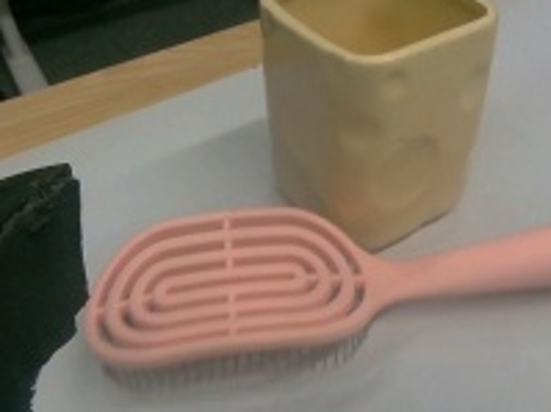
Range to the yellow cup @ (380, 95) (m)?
0.222 m

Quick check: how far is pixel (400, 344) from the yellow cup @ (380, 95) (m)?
0.107 m

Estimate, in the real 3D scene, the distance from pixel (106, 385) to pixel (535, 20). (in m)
0.403 m

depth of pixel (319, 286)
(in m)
0.244 m

